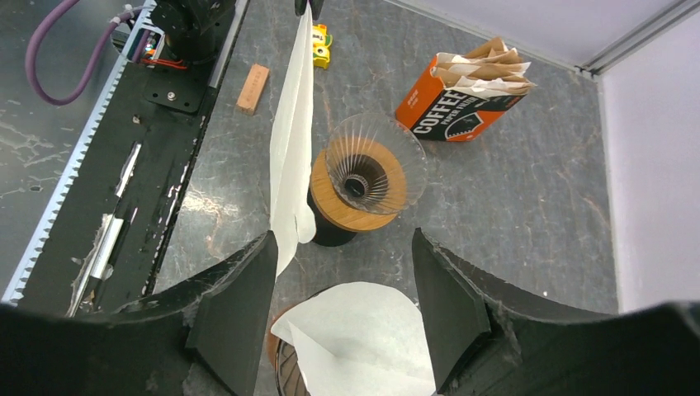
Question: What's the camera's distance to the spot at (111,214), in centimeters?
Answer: 42

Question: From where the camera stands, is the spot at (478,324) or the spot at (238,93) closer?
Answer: spot at (478,324)

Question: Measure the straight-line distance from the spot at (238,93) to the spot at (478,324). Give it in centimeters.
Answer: 50

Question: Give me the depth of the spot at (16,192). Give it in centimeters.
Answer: 39

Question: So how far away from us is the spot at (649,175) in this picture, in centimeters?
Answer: 63

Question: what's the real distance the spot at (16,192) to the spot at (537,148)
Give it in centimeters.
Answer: 76

